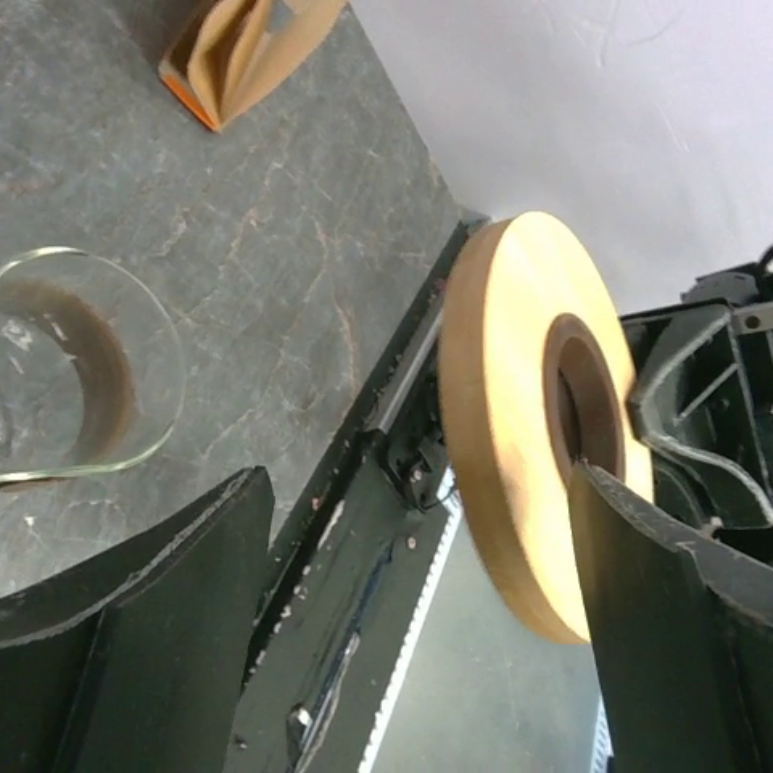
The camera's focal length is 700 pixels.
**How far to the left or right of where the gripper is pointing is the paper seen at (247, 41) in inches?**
left: 4.3in

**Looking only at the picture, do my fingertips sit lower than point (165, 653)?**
no

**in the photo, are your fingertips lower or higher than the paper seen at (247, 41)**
lower

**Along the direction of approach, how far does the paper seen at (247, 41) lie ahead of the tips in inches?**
14.3in

